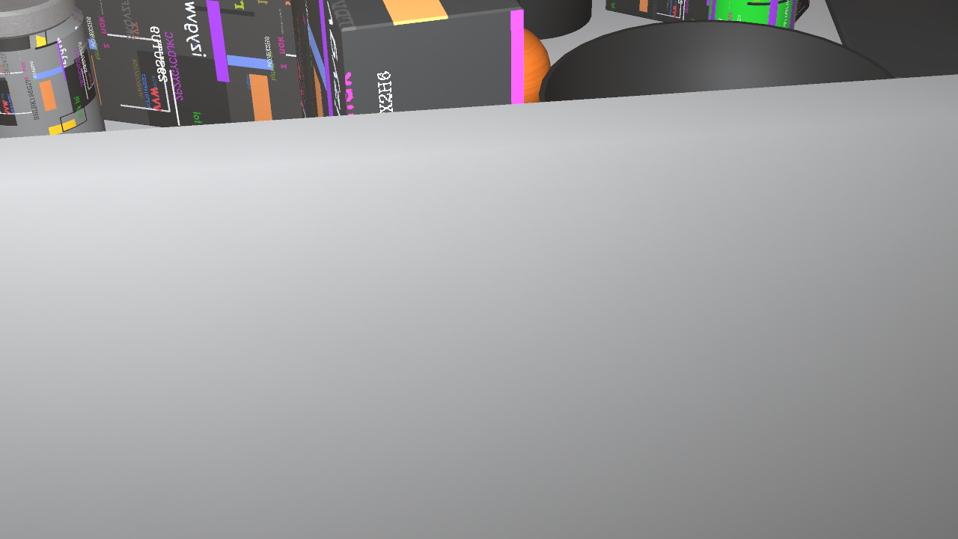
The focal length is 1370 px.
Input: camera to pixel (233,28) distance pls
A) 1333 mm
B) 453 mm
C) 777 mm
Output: C) 777 mm
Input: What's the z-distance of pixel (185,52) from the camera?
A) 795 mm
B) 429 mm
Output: A) 795 mm
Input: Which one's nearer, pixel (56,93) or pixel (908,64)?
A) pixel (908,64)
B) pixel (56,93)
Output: B) pixel (56,93)
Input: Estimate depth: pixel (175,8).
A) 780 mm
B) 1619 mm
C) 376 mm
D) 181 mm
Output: A) 780 mm
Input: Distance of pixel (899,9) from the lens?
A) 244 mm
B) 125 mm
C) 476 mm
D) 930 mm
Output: D) 930 mm
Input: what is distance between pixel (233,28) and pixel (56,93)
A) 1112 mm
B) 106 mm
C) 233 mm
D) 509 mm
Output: B) 106 mm
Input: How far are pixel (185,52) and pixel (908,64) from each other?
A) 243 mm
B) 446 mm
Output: B) 446 mm
